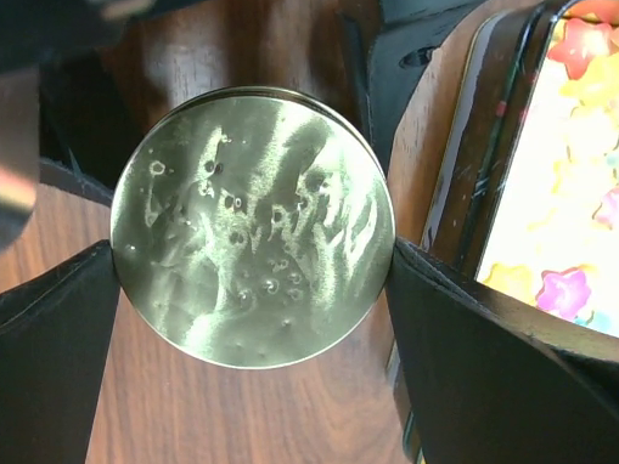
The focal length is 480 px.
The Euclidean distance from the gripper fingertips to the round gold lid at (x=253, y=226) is 1.9 centimetres.
